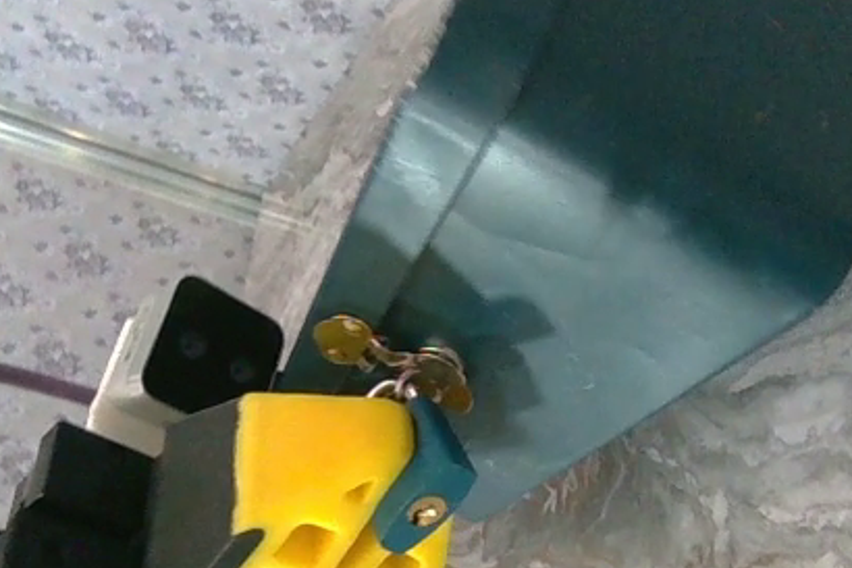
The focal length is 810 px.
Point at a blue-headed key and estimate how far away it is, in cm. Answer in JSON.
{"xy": [437, 460], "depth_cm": 16.3}
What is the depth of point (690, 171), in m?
0.123
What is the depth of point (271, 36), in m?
0.734
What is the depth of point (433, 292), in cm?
16.4
